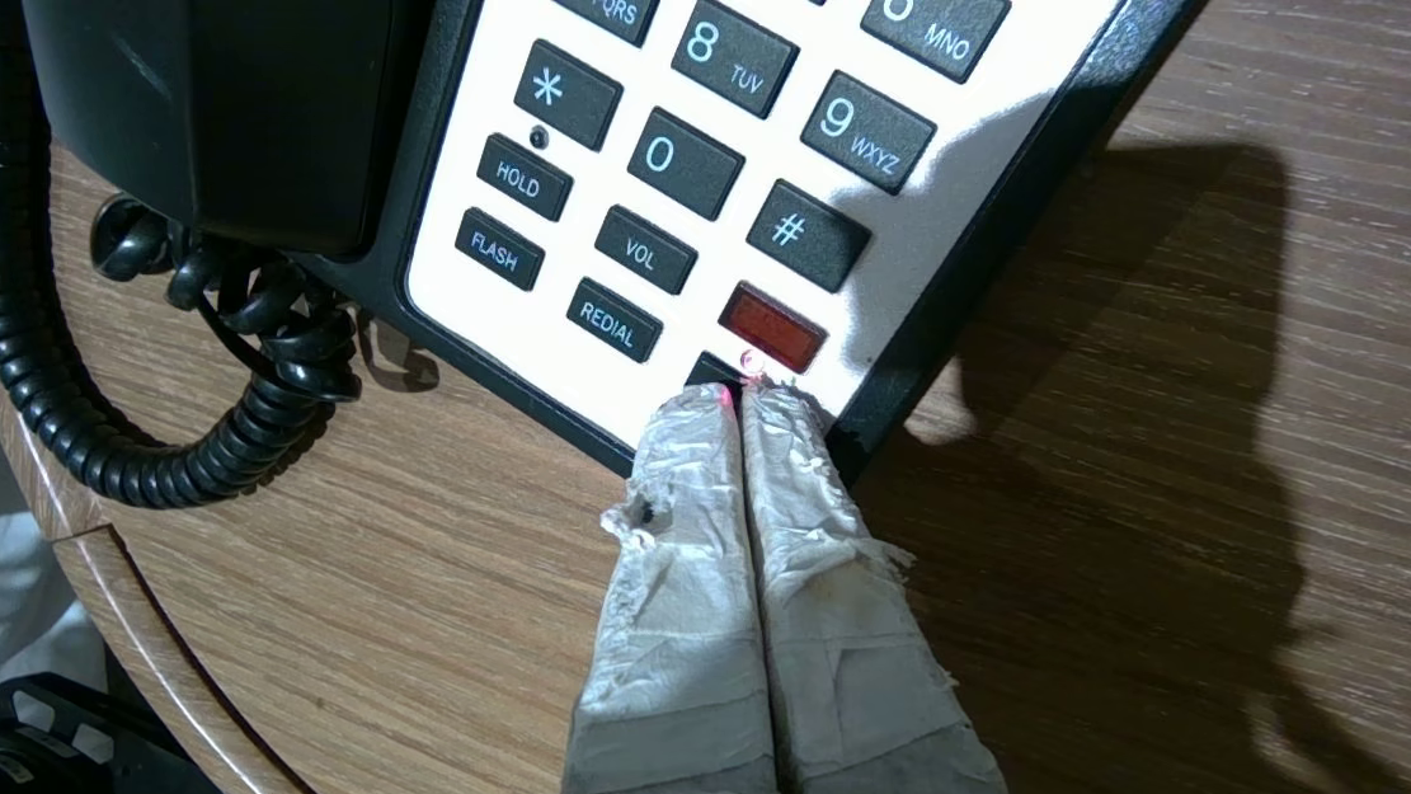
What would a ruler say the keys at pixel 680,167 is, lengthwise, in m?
0.014 m
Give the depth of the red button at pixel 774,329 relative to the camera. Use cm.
11.3 cm
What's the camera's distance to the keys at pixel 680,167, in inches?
4.3 in
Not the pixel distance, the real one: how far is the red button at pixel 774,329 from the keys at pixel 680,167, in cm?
2.5 cm
